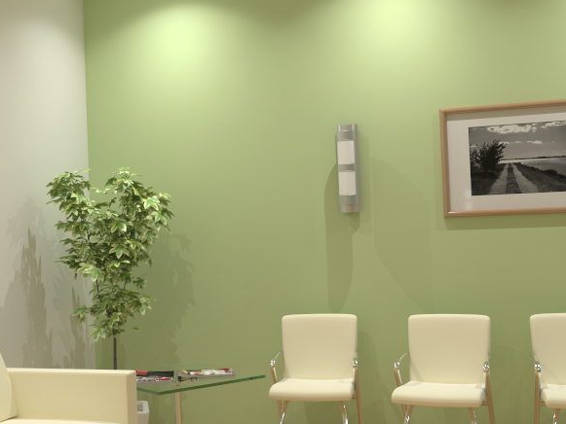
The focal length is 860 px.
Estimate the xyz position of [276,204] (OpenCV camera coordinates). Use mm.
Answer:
(-49, -50, 5910)

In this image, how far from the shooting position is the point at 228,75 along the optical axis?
600 cm

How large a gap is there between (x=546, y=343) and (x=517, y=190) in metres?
0.96

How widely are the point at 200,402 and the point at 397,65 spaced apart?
105 inches

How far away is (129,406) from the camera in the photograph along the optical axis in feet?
14.2

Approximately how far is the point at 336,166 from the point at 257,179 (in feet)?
1.81

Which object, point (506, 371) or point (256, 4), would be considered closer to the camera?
point (506, 371)

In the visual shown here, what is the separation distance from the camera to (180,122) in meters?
6.09

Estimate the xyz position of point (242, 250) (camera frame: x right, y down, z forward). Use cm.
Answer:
(-28, 27, 596)

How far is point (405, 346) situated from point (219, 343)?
4.17ft

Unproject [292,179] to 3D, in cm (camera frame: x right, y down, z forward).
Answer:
(6, -22, 588)

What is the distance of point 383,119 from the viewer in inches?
226

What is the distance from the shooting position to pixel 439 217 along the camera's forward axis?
5639 mm

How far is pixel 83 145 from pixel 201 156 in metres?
0.90

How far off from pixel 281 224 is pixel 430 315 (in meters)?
1.16

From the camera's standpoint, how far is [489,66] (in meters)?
5.58

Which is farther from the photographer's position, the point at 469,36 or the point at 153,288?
the point at 153,288

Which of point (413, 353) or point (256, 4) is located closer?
point (413, 353)

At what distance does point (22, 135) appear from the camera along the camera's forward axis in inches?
213

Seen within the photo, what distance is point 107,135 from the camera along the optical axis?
6228 mm

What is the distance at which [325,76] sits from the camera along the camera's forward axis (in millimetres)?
5833
